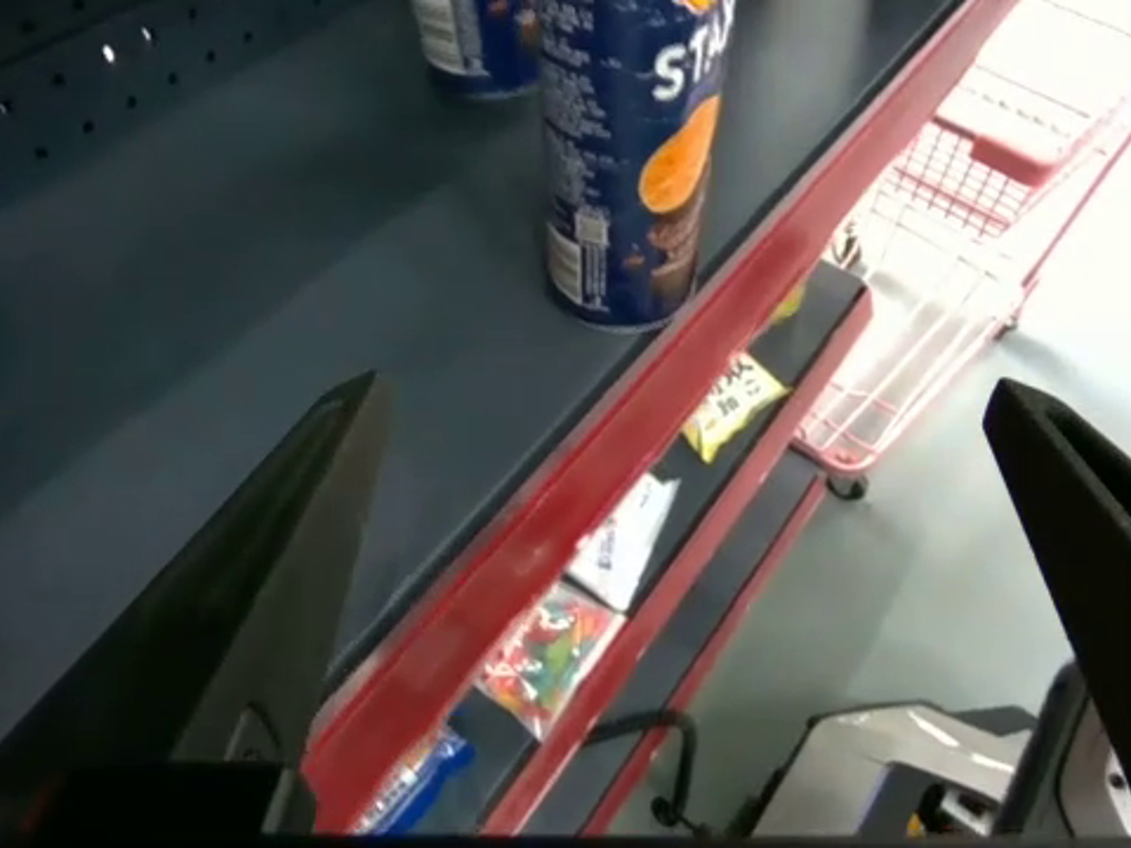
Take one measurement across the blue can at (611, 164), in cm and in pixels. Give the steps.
Actual span ≈ 6.0 cm
Edge pixels: (547, 164), (708, 164)
Apparent span = 708 - 547 = 161 px
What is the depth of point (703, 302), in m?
0.355
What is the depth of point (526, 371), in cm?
32.4
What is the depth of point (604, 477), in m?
0.326
